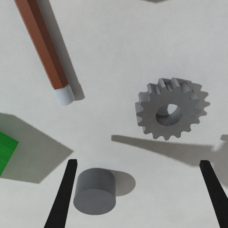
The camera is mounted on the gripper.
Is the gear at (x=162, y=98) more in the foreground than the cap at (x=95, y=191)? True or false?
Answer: true
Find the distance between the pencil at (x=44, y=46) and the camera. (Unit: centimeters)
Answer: 10.5
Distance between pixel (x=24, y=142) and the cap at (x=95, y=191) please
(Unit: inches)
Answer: 2.2
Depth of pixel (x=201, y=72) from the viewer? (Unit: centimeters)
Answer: 12.0
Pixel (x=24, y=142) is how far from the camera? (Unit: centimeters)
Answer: 14.8
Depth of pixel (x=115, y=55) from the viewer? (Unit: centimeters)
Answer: 11.6
